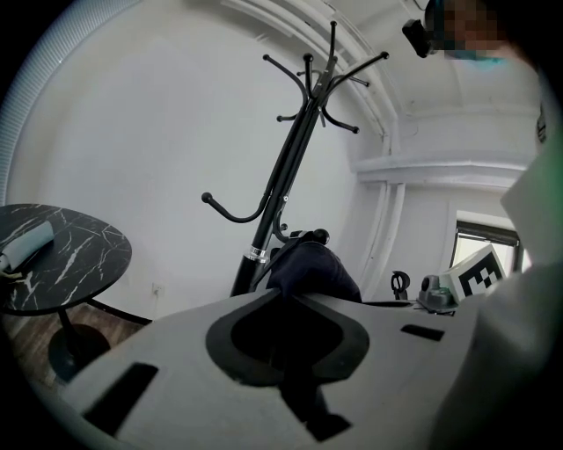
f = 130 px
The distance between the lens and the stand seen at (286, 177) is 248 mm.
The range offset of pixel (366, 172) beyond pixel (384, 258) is 314 mm.
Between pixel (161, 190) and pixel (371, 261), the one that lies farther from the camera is pixel (371, 261).
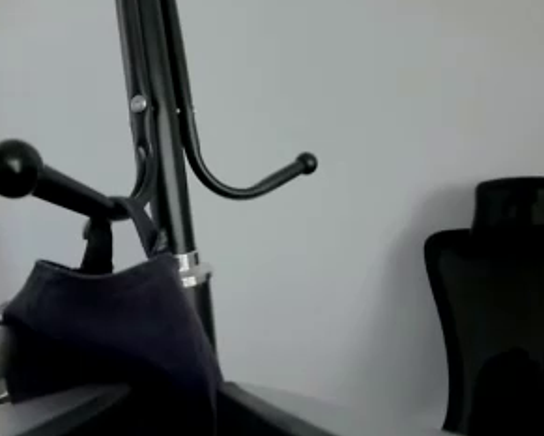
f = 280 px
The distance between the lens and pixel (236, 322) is 881 mm.
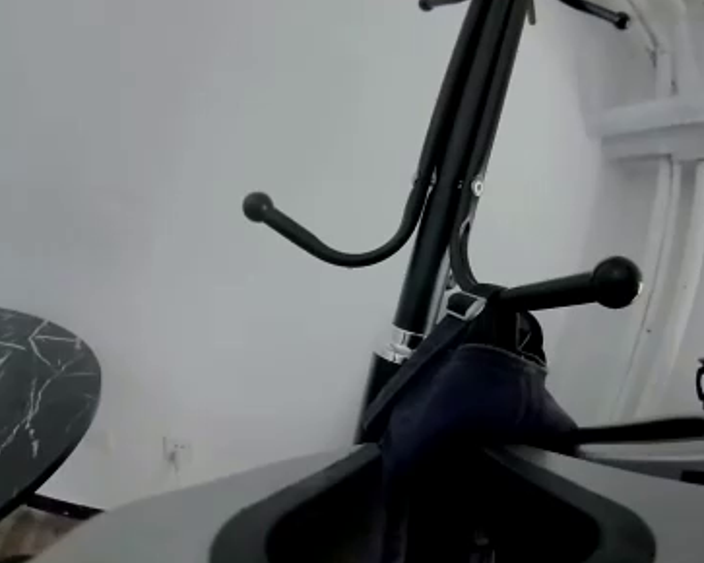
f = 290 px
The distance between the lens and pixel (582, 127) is 1045 mm.
